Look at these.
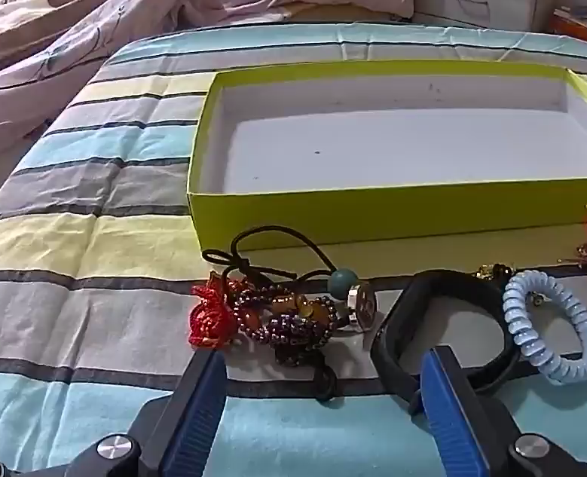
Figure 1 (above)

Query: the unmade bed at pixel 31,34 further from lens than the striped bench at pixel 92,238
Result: Yes.
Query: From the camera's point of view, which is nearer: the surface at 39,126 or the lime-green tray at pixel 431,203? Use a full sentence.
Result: Looking at the surface at 39,126 and the lime-green tray at pixel 431,203, the camera sits closer to the lime-green tray at pixel 431,203.
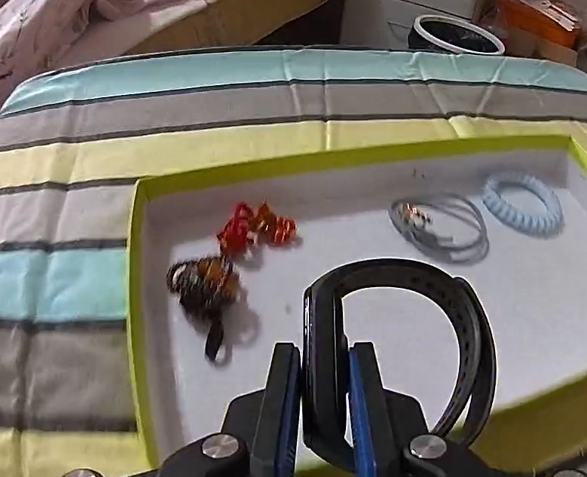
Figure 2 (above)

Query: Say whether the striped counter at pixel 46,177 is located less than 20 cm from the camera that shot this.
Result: No.
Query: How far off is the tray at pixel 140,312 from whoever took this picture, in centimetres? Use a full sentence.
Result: The tray at pixel 140,312 lies at roughly 18.5 cm from the camera.
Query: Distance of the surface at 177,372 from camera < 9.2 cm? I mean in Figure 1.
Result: No.
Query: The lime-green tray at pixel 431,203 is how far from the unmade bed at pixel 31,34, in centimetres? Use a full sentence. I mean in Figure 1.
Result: As the crow flies, the unmade bed at pixel 31,34 to the lime-green tray at pixel 431,203 is 88.6 cm.
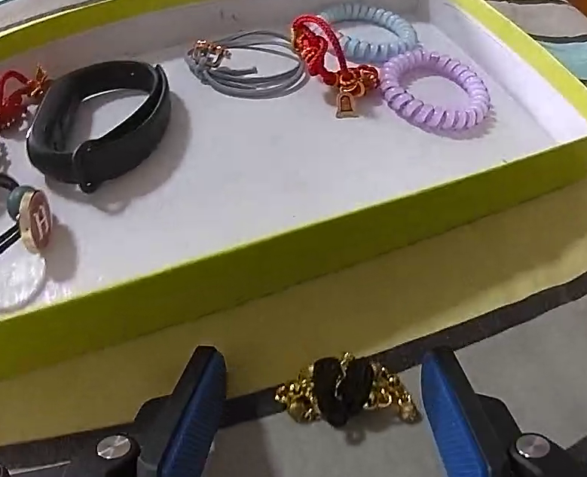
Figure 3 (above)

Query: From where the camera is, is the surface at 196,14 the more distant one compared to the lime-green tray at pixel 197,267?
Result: Yes.
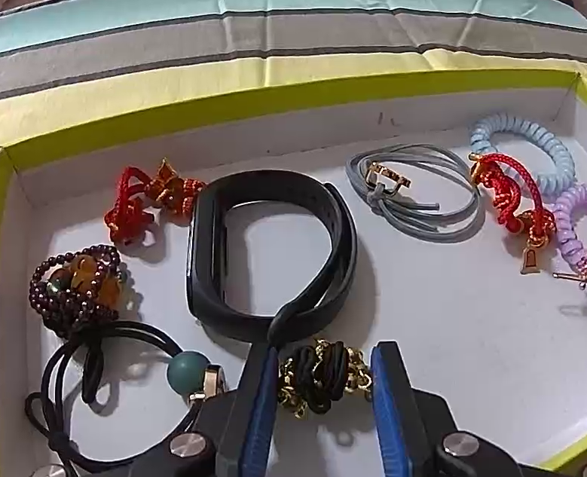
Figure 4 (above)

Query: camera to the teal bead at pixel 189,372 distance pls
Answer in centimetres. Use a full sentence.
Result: The teal bead at pixel 189,372 has a depth from the camera of 12.0 cm.
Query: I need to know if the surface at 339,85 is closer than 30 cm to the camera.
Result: Yes.
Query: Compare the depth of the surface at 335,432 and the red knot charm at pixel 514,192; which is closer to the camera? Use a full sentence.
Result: Looking at the surface at 335,432 and the red knot charm at pixel 514,192, the camera sits closer to the surface at 335,432.
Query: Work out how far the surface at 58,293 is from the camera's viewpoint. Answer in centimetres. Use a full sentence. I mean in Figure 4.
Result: Seen from the camera, the surface at 58,293 lies at a depth of 11.9 cm.
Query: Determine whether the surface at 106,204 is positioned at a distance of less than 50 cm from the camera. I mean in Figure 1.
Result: Yes.
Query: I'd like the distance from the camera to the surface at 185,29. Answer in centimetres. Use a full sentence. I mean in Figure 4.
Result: The picture puts the surface at 185,29 at a depth of 25.7 cm.
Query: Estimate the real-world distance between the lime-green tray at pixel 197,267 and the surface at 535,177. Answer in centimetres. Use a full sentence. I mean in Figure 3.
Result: Taking depth into account, the lime-green tray at pixel 197,267 and the surface at 535,177 are 11.9 cm apart.
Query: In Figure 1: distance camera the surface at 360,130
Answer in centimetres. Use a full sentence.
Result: Relative to the camera, the surface at 360,130 sits at a depth of 29.7 cm.
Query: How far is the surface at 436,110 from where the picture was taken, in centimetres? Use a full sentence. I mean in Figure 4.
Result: The surface at 436,110 appears at a camera distance of 19.8 cm.
